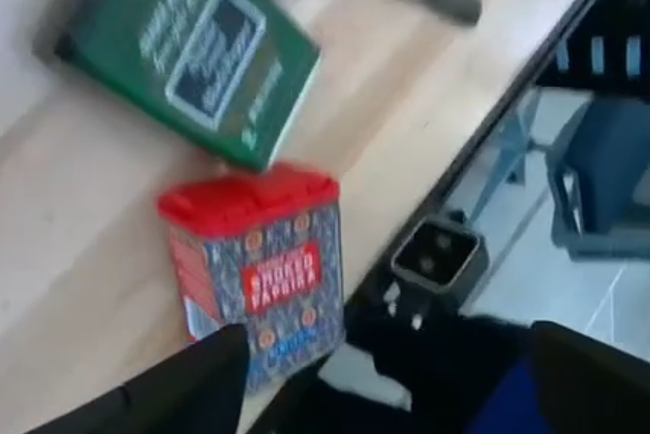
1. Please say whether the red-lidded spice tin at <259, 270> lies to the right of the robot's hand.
Nope
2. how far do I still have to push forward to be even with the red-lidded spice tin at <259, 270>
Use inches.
3.1 inches ahead.
